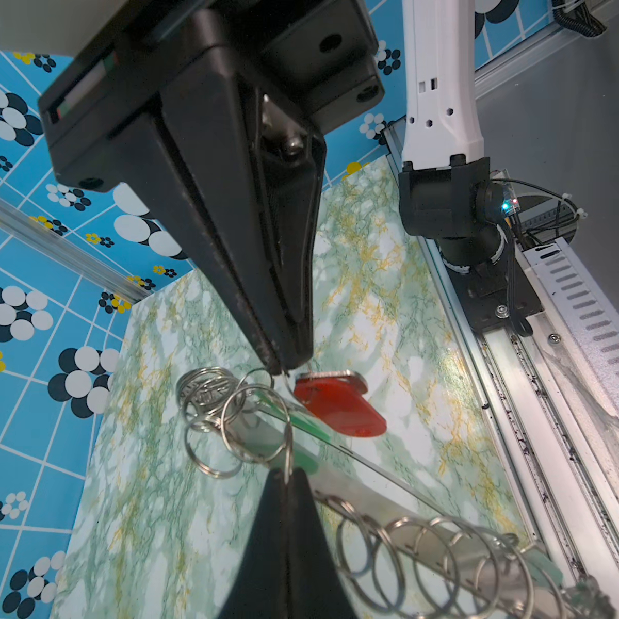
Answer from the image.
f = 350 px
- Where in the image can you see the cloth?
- Not in frame
